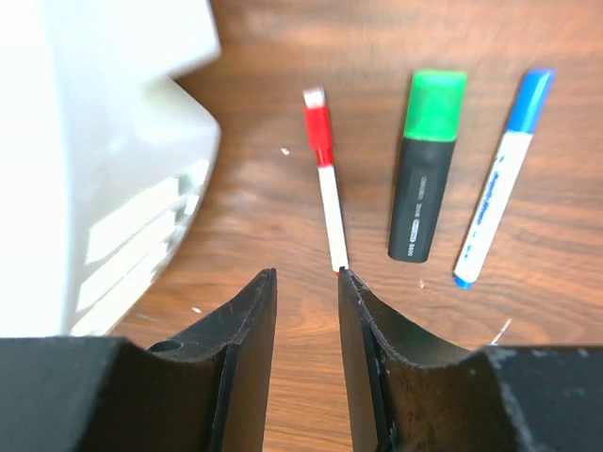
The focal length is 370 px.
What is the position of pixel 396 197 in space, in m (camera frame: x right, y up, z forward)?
(0.050, 0.020, 0.212)

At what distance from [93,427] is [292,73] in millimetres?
207

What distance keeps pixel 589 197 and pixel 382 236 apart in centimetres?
11.5

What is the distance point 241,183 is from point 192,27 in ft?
0.309

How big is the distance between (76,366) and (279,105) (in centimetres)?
20.2

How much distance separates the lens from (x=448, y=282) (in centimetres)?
23.4

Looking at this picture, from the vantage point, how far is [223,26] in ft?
0.677

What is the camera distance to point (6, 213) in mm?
76

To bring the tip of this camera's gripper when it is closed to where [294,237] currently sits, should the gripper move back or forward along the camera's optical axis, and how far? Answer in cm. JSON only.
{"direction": "forward", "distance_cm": 9.4}

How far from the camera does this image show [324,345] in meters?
0.269

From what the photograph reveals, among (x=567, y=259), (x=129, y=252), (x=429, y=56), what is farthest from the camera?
(x=567, y=259)

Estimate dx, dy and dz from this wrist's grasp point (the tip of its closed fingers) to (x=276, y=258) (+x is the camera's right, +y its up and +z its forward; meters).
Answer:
(-0.020, 0.000, 0.102)

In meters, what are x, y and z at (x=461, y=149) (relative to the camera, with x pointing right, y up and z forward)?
(0.085, 0.046, 0.205)

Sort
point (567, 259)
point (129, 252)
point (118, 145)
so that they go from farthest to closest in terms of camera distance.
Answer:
point (567, 259)
point (129, 252)
point (118, 145)

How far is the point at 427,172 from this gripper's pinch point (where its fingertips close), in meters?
0.095

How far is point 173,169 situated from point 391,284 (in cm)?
15.2

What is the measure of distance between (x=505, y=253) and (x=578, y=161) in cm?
6.3

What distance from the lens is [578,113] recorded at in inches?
7.45

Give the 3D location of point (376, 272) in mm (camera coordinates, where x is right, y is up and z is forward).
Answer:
(44, -27, 241)

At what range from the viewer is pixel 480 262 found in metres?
0.217

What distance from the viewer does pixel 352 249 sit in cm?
23.8

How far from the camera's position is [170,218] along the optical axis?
18.5cm

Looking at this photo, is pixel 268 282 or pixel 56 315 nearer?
pixel 56 315

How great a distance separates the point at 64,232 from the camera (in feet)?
0.260

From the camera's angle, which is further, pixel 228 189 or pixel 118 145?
pixel 228 189

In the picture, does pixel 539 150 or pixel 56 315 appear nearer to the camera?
pixel 56 315

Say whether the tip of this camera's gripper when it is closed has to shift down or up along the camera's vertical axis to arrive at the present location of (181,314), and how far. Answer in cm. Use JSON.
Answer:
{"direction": "down", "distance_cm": 4.6}
